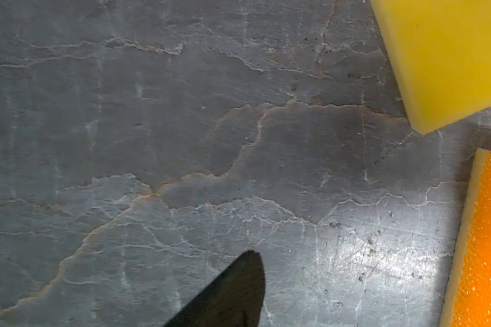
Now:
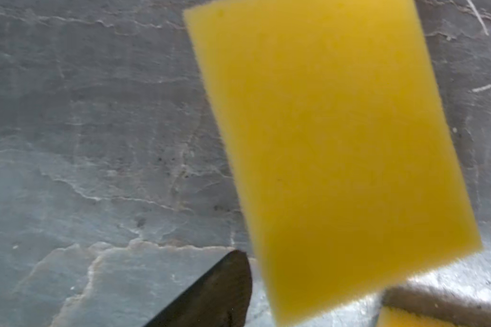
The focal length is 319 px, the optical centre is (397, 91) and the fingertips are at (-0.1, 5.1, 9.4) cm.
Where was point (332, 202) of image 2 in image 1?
[455, 42]
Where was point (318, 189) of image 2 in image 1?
[445, 32]
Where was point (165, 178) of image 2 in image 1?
[311, 53]
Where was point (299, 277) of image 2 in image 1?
[434, 97]
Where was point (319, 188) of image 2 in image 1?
[446, 32]
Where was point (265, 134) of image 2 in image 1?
out of view
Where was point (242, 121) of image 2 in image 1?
out of view
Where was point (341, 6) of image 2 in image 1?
out of view
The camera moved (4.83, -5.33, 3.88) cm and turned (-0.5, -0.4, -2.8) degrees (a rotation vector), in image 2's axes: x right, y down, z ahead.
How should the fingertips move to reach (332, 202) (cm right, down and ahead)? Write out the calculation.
Same point in image 1: (455, 42)
Lens distortion: small
Corrected for the turn = (455, 42) rotated by (0.5, 0.4, 2.8) degrees = (460, 42)
Shift in y = 42 − 202 = -160 px
Pixels from centre = 42 − 91 = -49 px
Depth = (focal length × move down − pixels from centre × move ahead) ÷ shift = (319 × (-5.33) − (-49) × 3.88) ÷ (-160) = (-1700.27 − (-190.12)) ÷ (-160) = -1510.15 ÷ (-160) = 9.4 cm
Right of the camera ≈ -2.0 cm
Down from the camera ≈ 3.1 cm
From the fingertips = (right, down, depth) − fingertips = (-2.0, 3.1, 9.4) − (-0.1, 5.1, 9.4) = (-1.9, -2.0, 0.0) cm
Between the fingers? maybe
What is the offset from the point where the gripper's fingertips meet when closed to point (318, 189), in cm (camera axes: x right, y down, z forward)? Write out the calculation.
Same point in image 1: (445, 32)
Lens distortion: small
Corrected for the turn = (445, 32) rotated by (0.5, 0.4, 2.8) degrees = (450, 32)
Shift in y = 32 − 189 = -157 px
Pixels from centre = 32 − 91 = -59 px
Depth = (focal length × move down − pixels from centre × move ahead) ÷ shift = (319 × (-5.33) − (-59) × 3.88) ÷ (-157) = (-1700.27 − (-228.92)) ÷ (-157) = -1471.35 ÷ (-157) = 9.4 cm
Right of the camera ≈ -2.3 cm
Down from the camera ≈ 2.7 cm
From the fingertips = (right, down, depth) − fingertips = (-2.3, 2.7, 9.4) − (-0.1, 5.1, 9.4) = (-2.2, -2.4, 0.0) cm
Between the fingers? no
